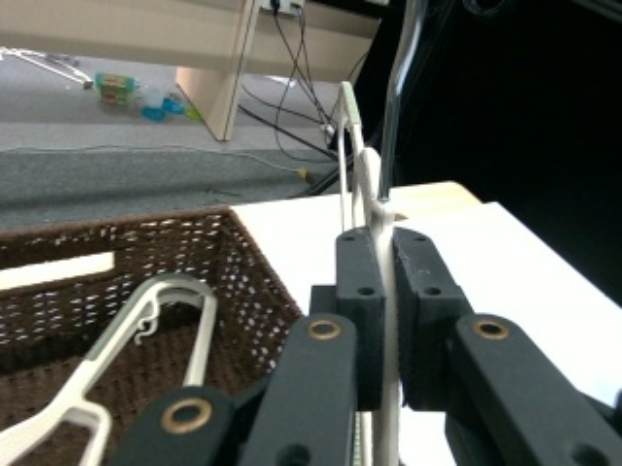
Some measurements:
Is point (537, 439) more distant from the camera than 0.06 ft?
yes
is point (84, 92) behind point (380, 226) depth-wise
yes
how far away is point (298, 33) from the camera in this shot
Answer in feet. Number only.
6
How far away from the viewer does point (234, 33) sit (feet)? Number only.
5
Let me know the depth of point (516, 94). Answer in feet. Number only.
4
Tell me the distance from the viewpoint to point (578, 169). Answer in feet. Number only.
4
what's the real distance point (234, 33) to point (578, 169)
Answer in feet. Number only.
4
